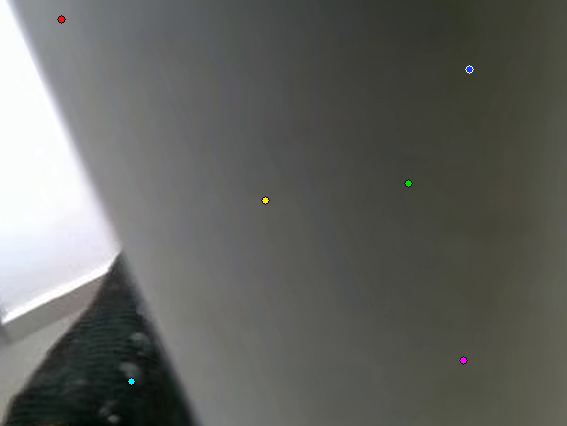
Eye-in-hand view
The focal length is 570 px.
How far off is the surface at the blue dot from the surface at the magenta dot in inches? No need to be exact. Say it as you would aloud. One inch
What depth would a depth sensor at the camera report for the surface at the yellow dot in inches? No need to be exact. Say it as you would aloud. Two inches
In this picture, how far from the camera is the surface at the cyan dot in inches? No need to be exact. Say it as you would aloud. Three inches
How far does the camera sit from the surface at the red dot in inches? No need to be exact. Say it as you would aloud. Two inches
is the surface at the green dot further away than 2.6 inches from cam No
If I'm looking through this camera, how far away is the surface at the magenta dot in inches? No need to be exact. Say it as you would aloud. Two inches
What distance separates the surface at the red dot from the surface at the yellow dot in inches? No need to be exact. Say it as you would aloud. One inch
